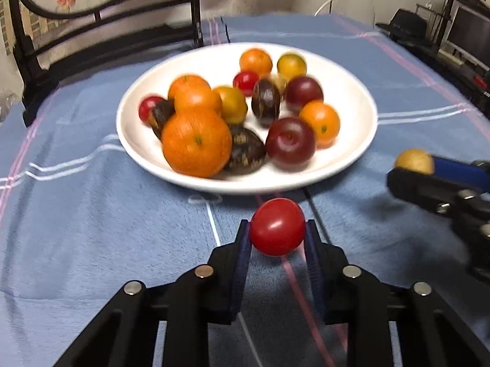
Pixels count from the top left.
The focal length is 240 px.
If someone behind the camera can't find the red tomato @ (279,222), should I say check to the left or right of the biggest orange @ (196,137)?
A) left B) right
B
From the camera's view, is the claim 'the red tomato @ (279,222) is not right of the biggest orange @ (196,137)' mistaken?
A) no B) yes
B
